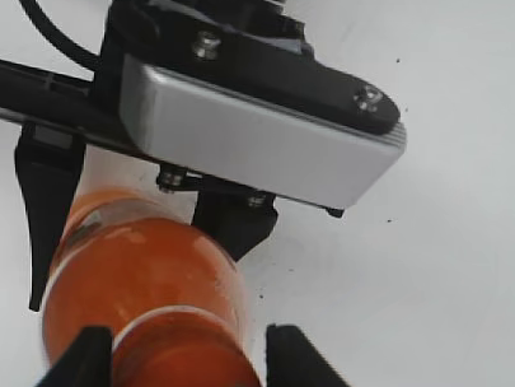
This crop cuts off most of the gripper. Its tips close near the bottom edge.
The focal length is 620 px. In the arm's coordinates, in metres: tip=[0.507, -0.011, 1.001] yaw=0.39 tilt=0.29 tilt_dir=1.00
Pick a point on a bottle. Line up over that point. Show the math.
Bottle: at (139, 273)
Going straight down, the gripper lands at: (191, 374)
Gap right in the picture ≈ 0.000 m
Gap up in the picture ≈ 0.003 m
Picture right, in the arm's axes = (cos(yaw), sin(yaw)) = (cos(0.39), sin(0.39)) = (0.925, 0.380)
Picture up, in the arm's axes = (-sin(yaw), cos(yaw)) = (-0.380, 0.925)
Move = gap right × picture right + gap up × picture up = 0.000 × (0.925, 0.380) + 0.003 × (-0.380, 0.925) = (-0.001, 0.003) m
New position = tip + move = (0.507, -0.011) + (-0.001, 0.003) = (0.506, -0.008) m
Distance to move = √((-0.001)² + 0.003²) = 0.003 m
Lined up already (within 0.02 m)? 0.003 < 0.02, so yes
